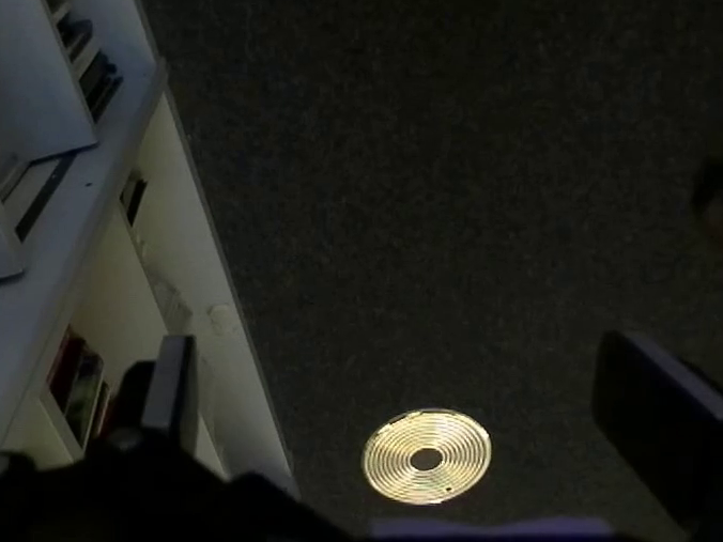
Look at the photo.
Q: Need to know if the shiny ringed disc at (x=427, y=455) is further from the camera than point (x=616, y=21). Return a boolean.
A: true
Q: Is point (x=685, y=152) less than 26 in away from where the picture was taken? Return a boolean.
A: false
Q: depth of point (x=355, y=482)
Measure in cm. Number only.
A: 188
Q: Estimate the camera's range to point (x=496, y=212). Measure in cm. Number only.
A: 154
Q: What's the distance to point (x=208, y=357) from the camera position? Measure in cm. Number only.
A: 153
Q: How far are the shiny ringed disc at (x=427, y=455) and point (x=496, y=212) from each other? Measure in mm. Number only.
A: 667
